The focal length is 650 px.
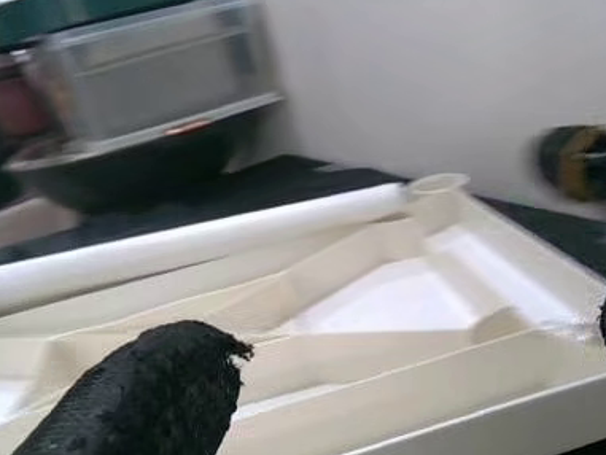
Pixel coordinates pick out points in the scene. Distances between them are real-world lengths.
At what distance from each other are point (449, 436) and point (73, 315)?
0.330 metres

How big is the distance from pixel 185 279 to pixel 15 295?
0.409ft

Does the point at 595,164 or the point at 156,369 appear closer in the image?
the point at 156,369

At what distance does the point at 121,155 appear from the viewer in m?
0.827

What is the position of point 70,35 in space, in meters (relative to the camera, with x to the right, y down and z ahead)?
(-0.265, -0.220, 0.812)

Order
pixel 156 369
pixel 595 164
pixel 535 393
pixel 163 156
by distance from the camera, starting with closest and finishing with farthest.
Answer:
pixel 156 369
pixel 595 164
pixel 535 393
pixel 163 156

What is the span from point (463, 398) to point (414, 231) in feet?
0.692

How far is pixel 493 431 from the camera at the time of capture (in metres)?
0.246

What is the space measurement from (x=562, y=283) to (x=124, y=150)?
1.992 feet

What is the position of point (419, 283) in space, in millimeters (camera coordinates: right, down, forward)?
(77, 37, 425)

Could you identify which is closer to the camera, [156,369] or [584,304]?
[156,369]

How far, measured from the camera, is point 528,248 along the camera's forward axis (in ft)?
1.264

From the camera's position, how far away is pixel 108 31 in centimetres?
81.7

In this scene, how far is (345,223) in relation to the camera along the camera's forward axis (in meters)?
0.493

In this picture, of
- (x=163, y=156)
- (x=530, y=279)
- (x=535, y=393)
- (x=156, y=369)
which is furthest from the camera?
(x=163, y=156)

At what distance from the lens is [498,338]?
30.7 centimetres

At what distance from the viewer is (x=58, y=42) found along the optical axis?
2.661 feet

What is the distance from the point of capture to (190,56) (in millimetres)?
847

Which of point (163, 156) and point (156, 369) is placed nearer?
point (156, 369)

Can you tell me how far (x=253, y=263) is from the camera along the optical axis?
0.496 metres

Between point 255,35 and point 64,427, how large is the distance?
83.9 cm

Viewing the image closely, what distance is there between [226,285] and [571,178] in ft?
1.004

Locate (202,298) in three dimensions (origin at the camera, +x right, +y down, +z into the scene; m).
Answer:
(-0.067, 0.049, 0.455)
